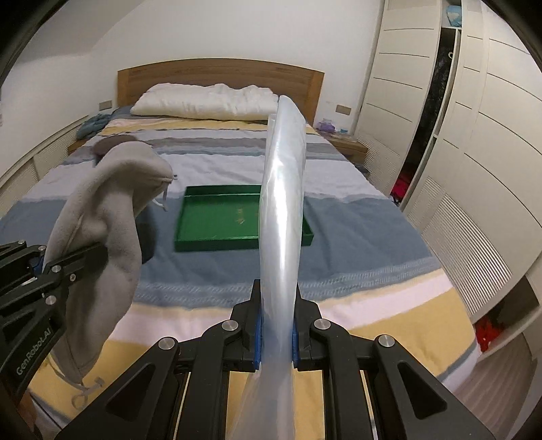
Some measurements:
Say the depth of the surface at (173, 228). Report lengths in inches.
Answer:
About 17.3 in.
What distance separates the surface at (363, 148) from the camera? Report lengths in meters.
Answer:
About 1.558 m.
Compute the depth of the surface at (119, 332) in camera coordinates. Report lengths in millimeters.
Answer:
About 244 mm.
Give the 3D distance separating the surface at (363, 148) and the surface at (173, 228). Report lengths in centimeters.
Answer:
About 165.7 cm.
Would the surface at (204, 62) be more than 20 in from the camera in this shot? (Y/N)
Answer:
Y.
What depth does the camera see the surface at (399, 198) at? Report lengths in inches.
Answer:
About 53.3 in.
